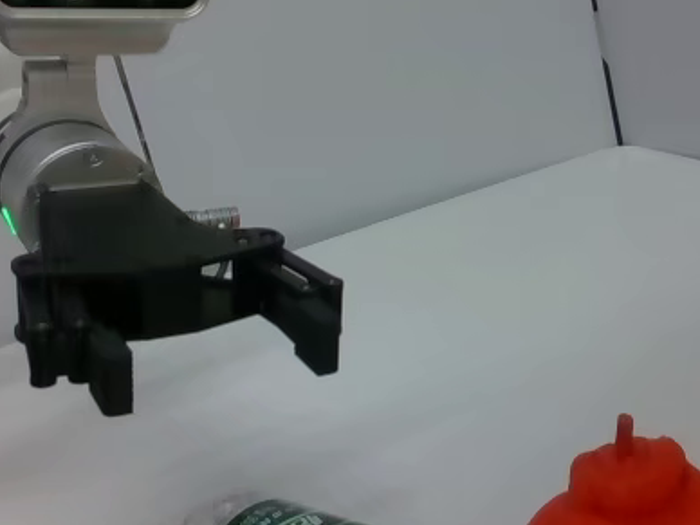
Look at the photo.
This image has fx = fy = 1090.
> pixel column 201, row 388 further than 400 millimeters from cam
Yes.
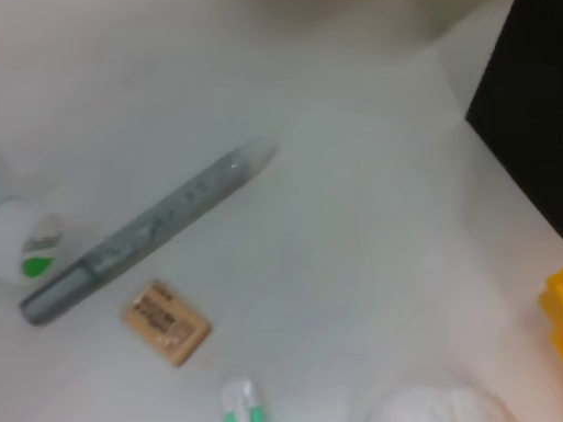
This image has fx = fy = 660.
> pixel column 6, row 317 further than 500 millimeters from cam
No.
